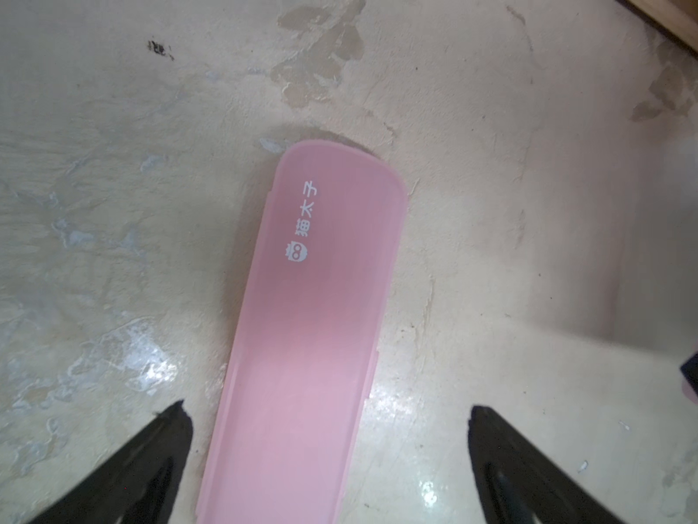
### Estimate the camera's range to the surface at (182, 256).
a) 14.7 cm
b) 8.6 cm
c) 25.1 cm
a) 14.7 cm

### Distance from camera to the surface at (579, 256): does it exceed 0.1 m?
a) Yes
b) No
a) Yes

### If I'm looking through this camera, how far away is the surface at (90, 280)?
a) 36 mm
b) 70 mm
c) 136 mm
c) 136 mm

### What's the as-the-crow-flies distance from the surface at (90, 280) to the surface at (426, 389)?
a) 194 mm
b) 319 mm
a) 194 mm

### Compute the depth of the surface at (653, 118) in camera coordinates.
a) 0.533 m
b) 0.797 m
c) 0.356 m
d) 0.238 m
d) 0.238 m

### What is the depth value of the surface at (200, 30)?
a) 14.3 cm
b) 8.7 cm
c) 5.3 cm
a) 14.3 cm

